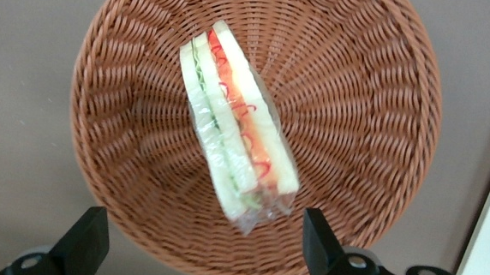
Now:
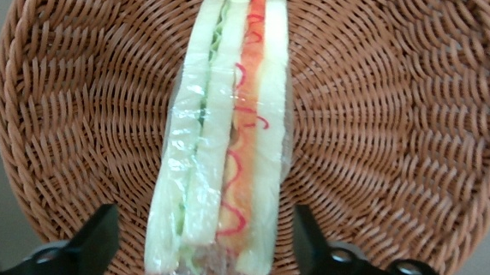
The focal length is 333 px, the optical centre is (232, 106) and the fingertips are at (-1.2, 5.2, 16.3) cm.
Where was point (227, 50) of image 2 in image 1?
[210, 78]
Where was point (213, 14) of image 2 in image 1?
[190, 61]
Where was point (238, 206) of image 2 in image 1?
[261, 159]
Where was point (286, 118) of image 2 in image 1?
[264, 98]
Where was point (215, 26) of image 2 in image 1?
[195, 67]
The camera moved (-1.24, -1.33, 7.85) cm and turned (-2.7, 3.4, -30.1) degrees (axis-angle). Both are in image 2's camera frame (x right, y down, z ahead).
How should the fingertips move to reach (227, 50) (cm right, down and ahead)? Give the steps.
In image 1: (210, 78)
Lens distortion: small
Without the rotation = (210, 78) rotated by (2.7, -3.4, 30.1) degrees = (212, 50)
Parallax in x = 212 − 227 = -15 px
Pixels from centre = 212 − 232 = -20 px
Depth = (focal length × move right − pixels from centre × move ahead) ÷ parallax = (333 × (-1.24) − (-20) × 7.85) ÷ (-15) = (-412.92 − (-157)) ÷ (-15) = -255.92 ÷ (-15) = 17.1 cm
Right of the camera = (x − centre x) × depth ÷ focal length = (227 − 232) × 17.1 ÷ 333 = -0.3 cm
Down from the camera = (y − centre y) × depth ÷ focal length = (50 − 106) × 17.1 ÷ 333 = -2.9 cm
From the fingertips = (right, down, depth) − fingertips = (-0.3, -2.9, 17.1) − (-1.2, 5.2, 16.3) = (0.9, -8.1, 0.8) cm
Between the fingers? no
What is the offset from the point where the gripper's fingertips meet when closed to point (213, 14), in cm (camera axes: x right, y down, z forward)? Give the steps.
In image 1: (190, 61)
Lens distortion: small
Without the rotation = (190, 61) rotated by (2.7, -3.4, 30.1) degrees = (203, 25)
Parallax in y = 25 − 14 = 11 px
Pixels from centre = 25 − 106 = -81 px
Depth = (focal length × move down − pixels from centre × move ahead) ÷ parallax = (333 × (-1.33) − (-81) × 7.85) ÷ 11 = (-442.89 − (-635.85)) ÷ 11 = 192.96 ÷ 11 = 17.5 cm
Right of the camera = (x − centre x) × depth ÷ focal length = (213 − 232) × 17.5 ÷ 333 = -1.0 cm
Down from the camera = (y − centre y) × depth ÷ focal length = (14 − 106) × 17.5 ÷ 333 = -4.8 cm
From the fingertips = (right, down, depth) − fingertips = (-1.0, -4.8, 17.5) − (-1.2, 5.2, 16.3) = (0.2, -10.0, 1.2) cm
Between the fingers? no
